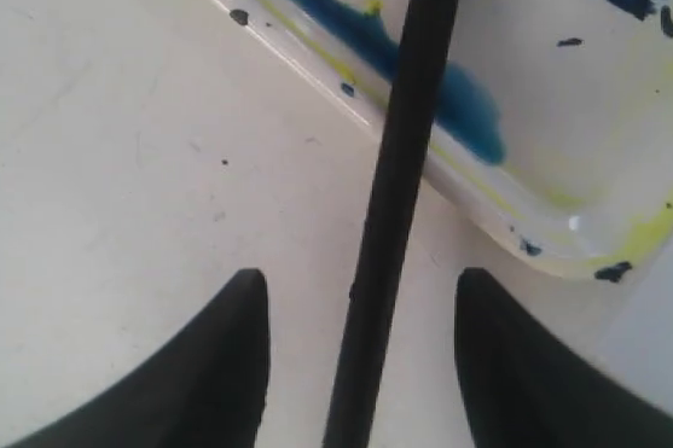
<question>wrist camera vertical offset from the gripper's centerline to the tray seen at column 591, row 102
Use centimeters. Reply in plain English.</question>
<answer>Aligning the fingers with the tray, as seen in the wrist camera, takes a vertical move of 2.4 centimeters up.</answer>
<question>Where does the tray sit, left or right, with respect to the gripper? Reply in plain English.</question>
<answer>The tray is positioned to the gripper's right.</answer>
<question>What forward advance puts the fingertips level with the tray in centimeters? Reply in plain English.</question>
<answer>The approach-axis offset between the TCP and the tray is 7.1 centimeters.</answer>
